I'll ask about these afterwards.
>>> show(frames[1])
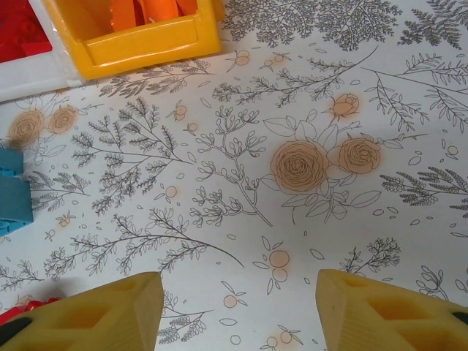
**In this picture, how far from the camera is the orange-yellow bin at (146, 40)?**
21.8 centimeters

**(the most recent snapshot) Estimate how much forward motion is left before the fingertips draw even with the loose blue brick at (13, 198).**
13.4 centimeters

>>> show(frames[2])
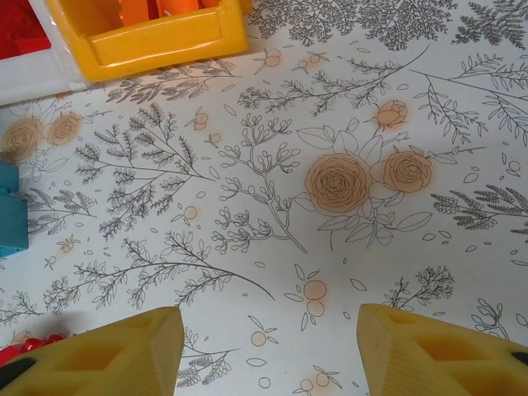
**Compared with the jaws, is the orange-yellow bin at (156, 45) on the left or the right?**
Left

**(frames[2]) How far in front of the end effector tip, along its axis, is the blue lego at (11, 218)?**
13.3 centimeters

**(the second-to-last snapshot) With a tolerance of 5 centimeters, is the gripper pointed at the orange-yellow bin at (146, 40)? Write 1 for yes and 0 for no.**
0

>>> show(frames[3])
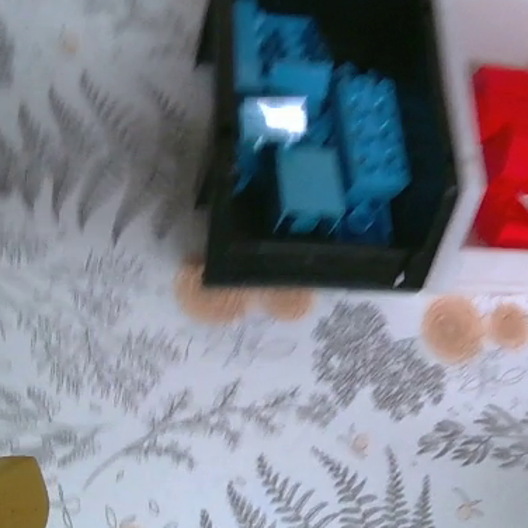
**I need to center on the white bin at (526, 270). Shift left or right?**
Right

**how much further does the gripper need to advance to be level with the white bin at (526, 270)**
21.5 centimeters

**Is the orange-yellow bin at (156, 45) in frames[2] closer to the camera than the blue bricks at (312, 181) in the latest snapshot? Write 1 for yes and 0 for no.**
1

